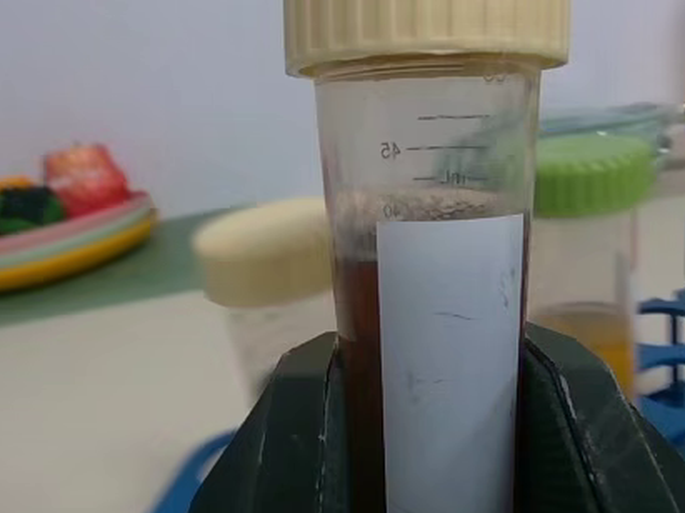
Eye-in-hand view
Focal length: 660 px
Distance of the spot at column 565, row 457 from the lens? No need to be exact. Approximately 65 mm
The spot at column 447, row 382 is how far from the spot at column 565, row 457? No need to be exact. Approximately 16 mm
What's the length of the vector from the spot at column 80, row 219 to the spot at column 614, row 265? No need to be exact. Approximately 454 mm
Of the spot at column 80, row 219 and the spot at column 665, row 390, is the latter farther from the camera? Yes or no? No
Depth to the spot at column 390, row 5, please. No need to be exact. Approximately 69 mm
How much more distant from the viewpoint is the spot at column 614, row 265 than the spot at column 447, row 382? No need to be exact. Approximately 73 mm
